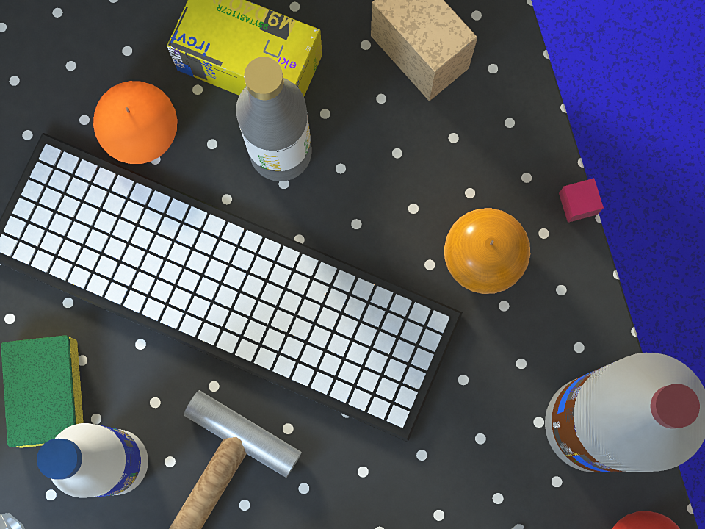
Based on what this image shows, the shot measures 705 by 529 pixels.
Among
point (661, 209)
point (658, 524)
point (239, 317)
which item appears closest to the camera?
point (658, 524)

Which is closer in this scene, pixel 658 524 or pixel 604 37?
pixel 658 524

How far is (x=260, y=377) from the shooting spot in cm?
115.7

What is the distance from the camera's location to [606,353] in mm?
1172

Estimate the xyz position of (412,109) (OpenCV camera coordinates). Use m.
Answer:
(0.058, -0.150, 1.211)

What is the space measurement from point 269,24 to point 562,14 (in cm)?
87.6

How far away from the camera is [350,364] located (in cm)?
115.4

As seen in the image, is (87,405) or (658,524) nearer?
(658,524)

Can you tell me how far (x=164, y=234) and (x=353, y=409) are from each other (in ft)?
0.789

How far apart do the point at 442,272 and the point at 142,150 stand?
0.301 meters

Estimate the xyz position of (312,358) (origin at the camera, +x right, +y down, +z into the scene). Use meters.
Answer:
(-0.037, 0.087, 1.154)

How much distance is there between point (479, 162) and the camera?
120.2cm

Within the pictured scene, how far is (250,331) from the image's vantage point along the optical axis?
1.159 meters

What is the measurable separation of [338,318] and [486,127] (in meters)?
0.235

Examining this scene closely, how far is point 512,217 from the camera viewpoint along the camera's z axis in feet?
3.742

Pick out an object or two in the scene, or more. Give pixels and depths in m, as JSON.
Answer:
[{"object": "bottle", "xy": [628, 416], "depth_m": 0.895}]

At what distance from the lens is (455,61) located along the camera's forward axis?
114.8 cm

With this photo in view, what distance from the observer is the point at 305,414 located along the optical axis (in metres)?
1.163
